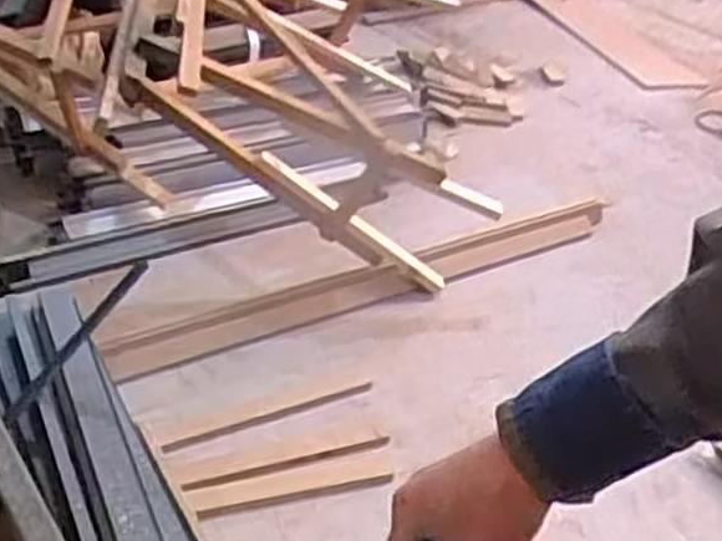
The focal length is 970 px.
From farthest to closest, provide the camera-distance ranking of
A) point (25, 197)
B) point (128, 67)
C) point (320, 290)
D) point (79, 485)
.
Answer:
1. point (25, 197)
2. point (320, 290)
3. point (128, 67)
4. point (79, 485)

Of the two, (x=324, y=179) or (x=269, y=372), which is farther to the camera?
(x=324, y=179)

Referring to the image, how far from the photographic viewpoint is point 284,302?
7.615 ft

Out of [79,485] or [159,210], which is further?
[159,210]

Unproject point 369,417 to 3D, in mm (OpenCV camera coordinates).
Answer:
(17, 308, 2022)

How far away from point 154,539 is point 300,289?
51.42 inches

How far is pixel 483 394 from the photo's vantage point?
211.8 cm

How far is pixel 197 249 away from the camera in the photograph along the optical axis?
254.5 centimetres

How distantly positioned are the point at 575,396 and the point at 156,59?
193.5 cm

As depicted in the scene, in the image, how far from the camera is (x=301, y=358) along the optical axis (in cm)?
217.5

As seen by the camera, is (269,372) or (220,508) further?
(269,372)

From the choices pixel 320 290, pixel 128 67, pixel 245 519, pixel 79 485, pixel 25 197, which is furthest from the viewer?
pixel 25 197

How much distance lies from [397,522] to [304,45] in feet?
7.581

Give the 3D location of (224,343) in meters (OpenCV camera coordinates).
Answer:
(-0.307, 0.165, 2.179)

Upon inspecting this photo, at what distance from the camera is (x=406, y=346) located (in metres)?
2.274

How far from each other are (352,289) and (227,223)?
436mm

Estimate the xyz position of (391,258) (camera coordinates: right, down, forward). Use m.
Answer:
(0.078, -0.032, 2.481)

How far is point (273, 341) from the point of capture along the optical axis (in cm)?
220.4

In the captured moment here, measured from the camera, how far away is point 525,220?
8.958ft

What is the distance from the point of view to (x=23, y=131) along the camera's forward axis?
8.446 feet

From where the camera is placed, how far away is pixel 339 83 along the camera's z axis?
2917 millimetres

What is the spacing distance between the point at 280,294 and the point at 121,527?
1.297 meters

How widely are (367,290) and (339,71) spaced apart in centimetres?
82.6
